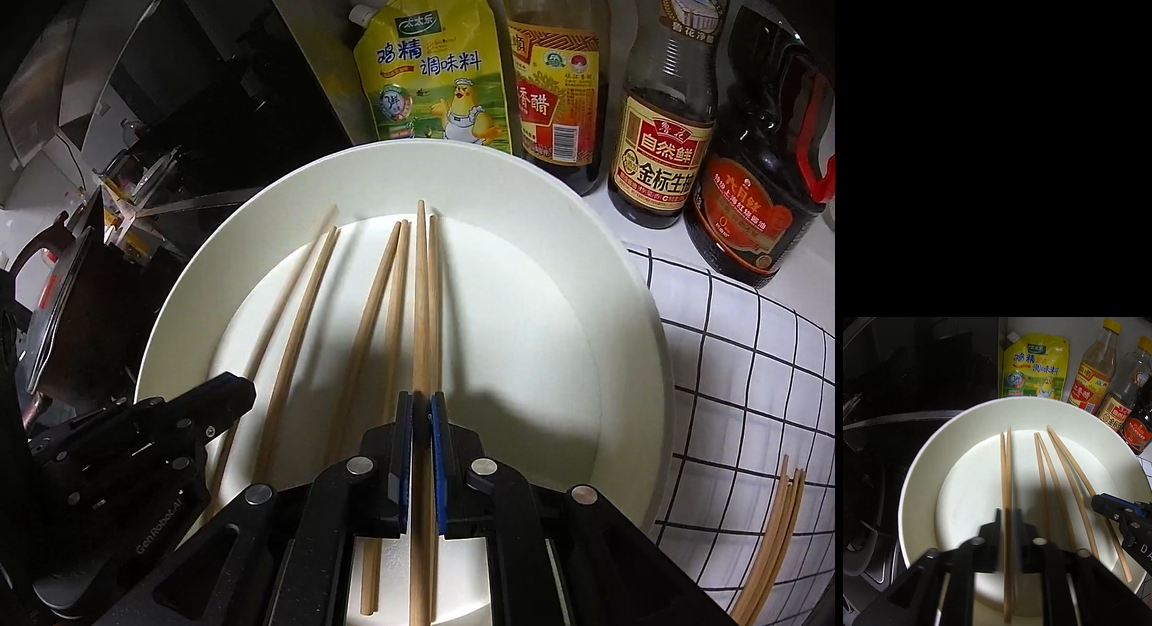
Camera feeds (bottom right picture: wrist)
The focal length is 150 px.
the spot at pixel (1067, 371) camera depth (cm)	21.7
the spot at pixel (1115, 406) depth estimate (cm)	18.6
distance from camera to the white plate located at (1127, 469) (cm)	14.7
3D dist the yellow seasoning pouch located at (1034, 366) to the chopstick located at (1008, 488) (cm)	23.5
